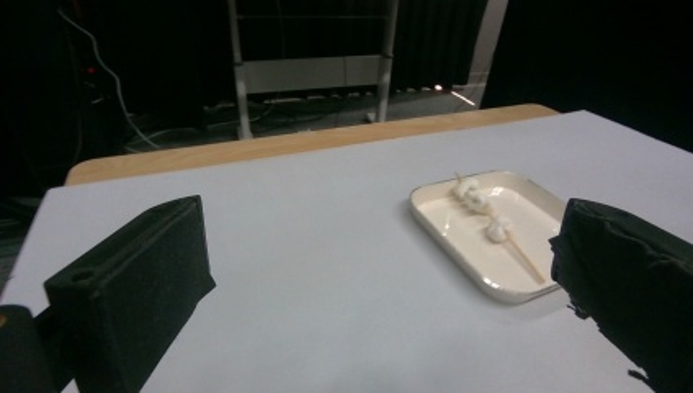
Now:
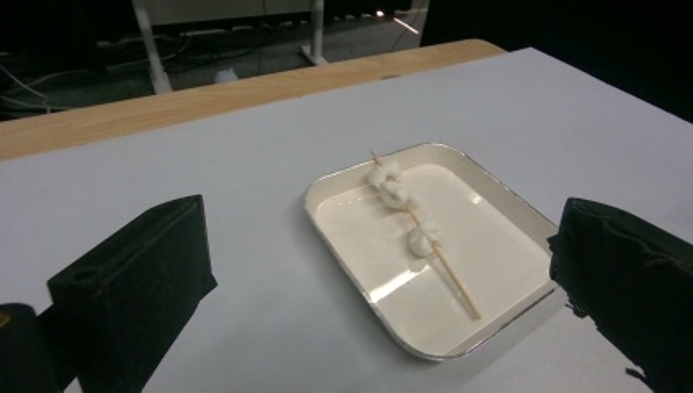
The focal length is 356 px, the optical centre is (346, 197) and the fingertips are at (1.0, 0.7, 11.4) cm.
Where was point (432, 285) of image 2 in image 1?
[506, 260]
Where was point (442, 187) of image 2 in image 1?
[510, 201]
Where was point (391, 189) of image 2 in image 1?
[473, 195]
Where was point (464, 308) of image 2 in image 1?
[532, 276]
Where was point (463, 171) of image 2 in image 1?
[526, 191]
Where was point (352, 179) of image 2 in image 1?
[441, 191]
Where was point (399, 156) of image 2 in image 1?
[477, 177]
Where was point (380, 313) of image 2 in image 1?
[472, 265]
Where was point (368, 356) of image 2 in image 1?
[462, 297]
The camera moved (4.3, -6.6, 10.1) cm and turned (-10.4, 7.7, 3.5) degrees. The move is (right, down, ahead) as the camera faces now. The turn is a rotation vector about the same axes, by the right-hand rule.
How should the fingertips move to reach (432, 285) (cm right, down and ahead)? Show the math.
In image 1: (506, 260)
Lens distortion: small
Without the rotation = (506, 260) rotated by (10.4, -7.7, -3.5) degrees = (451, 185)
Parallax in y = 185 - 285 = -100 px
Pixels from centre = 185 - 197 = -12 px
Depth = (focal length × move down - pixels from centre × move ahead) / parallax = (356 × (-6.6) - (-12) × 10.1) / (-100) = (-2349.6 - (-121.2)) / (-100) = -2228.4 / (-100) = 22.3 cm
Right of the camera = (x - centre x) × depth / focal length = (432 - 346) × 22.3 / 356 = 5.4 cm
Down from the camera = (y - centre y) × depth / focal length = (285 - 197) × 22.3 / 356 = 5.5 cm
Offset = (right, down, depth) - fingertips = (5.4, 5.5, 22.3) - (1.0, 0.7, 11.4) = (4.4, 4.8, 10.9) cm
Is that point where the fingertips would close? no
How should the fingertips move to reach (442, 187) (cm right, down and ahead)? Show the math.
In image 1: (510, 201)
Lens distortion: small
Without the rotation = (510, 201) rotated by (10.4, -7.7, -3.5) degrees = (455, 129)
Parallax in y = 129 - 187 = -58 px
Pixels from centre = 129 - 197 = -68 px
Depth = (focal length × move down - pixels from centre × move ahead) / parallax = (356 × (-6.6) - (-68) × 10.1) / (-58) = (-2349.6 - (-686.8)) / (-58) = -1662.8 / (-58) = 28.7 cm
Right of the camera = (x - centre x) × depth / focal length = (442 - 346) × 28.7 / 356 = 7.7 cm
Down from the camera = (y - centre y) × depth / focal length = (187 - 197) × 28.7 / 356 = -0.8 cm
Offset = (right, down, depth) - fingertips = (7.7, -0.8, 28.7) - (1.0, 0.7, 11.4) = (6.7, -1.5, 17.3) cm
Is that point where the fingertips would close? no
